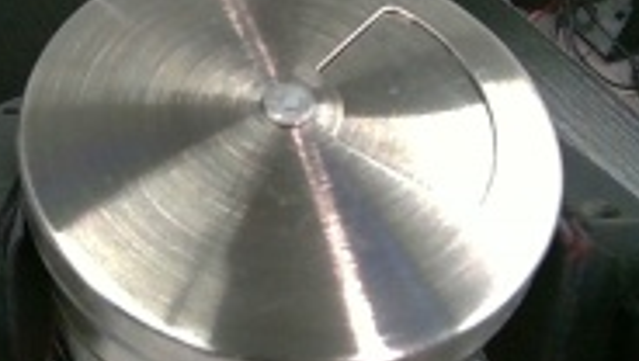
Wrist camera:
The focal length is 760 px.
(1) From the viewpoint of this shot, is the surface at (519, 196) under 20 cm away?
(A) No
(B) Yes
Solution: (B) Yes
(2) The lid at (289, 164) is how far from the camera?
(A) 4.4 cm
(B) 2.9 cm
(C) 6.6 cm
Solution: (C) 6.6 cm
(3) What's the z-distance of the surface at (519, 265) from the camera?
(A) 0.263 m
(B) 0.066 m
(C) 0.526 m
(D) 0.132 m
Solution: (B) 0.066 m
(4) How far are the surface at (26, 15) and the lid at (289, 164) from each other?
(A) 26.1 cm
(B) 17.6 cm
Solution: (B) 17.6 cm
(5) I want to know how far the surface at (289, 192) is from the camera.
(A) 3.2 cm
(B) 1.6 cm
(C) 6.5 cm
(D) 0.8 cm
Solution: (C) 6.5 cm
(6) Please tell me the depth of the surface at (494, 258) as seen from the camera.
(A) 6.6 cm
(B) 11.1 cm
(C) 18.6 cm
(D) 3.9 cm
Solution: (A) 6.6 cm
